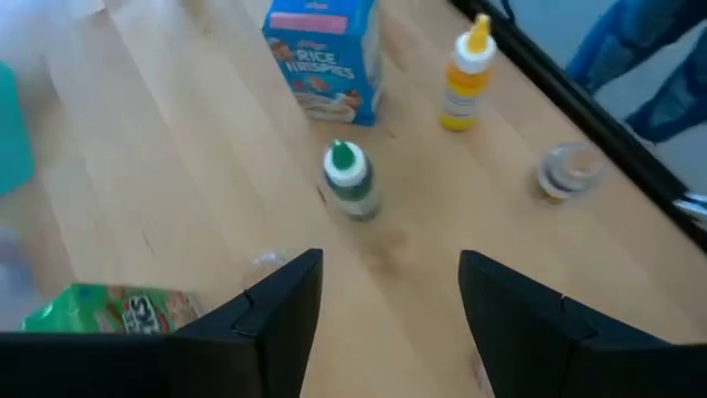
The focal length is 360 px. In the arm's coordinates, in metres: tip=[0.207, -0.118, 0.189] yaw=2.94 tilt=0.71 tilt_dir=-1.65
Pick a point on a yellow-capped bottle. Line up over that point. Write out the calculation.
Yellow-capped bottle: pixel (464, 58)
Where the gripper would land: (395, 309)
Offset right in the image ≈ 0.057 m
Offset up in the image ≈ 0.164 m
Image right, in the arm's axes = (cos(yaw), sin(yaw)) = (cos(2.94), sin(2.94)) = (-0.980, 0.200)
Image up, in the arm's axes = (-sin(yaw), cos(yaw)) = (-0.200, -0.980)
Move = offset right * image right + offset up * image up = 0.057 * (-0.980, 0.200) + 0.164 * (-0.200, -0.980) = (-0.089, -0.149) m
Goal = tip + move = (0.207, -0.118) + (-0.089, -0.149) = (0.118, -0.267) m
Length of the move = sqrt((-0.089)^2 + (-0.149)^2) = 0.174 m
Already lined up (within 0.02 m)? 0.174 >= 0.02, so no
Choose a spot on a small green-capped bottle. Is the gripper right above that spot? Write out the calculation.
Small green-capped bottle: pixel (351, 182)
Where the gripper would land: (395, 309)
Offset right in the image ≈ -0.024 m
Offset up in the image ≈ 0.075 m
Image right, in the arm's axes = (cos(yaw), sin(yaw)) = (cos(2.94), sin(2.94)) = (-0.980, 0.200)
Image up, in the arm's axes = (-sin(yaw), cos(yaw)) = (-0.200, -0.980)
Move = offset right * image right + offset up * image up = -0.024 * (-0.980, 0.200) + 0.075 * (-0.200, -0.980) = (0.009, -0.078) m
Goal = tip + move = (0.207, -0.118) + (0.009, -0.078) = (0.216, -0.196) m
Length of the move = sqrt(0.009^2 + (-0.078)^2) = 0.079 m
Lined up (within 0.02 m)? 0.079 >= 0.02, so no
